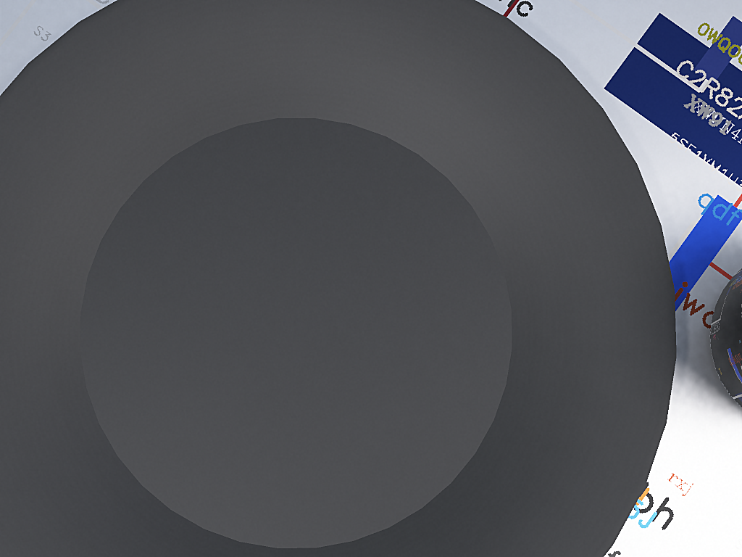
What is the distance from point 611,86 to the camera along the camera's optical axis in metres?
0.70

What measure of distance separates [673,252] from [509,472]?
3.93 inches

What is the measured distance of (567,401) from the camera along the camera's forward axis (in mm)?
678

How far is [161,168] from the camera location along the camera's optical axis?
2.283 ft

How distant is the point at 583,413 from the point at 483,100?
0.12 meters

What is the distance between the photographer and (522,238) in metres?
0.69

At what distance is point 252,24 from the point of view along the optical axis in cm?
69.3

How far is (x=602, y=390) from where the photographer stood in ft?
2.22

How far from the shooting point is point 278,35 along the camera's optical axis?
0.69 meters

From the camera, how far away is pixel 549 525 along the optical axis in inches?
26.37

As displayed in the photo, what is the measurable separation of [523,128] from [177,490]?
17.8cm

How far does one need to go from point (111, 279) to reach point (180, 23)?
0.311ft

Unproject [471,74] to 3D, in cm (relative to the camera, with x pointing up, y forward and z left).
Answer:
(7.3, 69.0, -3.6)

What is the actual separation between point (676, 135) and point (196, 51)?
176 mm

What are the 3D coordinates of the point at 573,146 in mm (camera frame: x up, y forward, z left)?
(47, 685, -72)

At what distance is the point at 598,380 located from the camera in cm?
67.7

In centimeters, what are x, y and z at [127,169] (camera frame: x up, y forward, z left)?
(3.9, 69.4, 8.7)

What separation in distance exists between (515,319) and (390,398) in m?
0.05
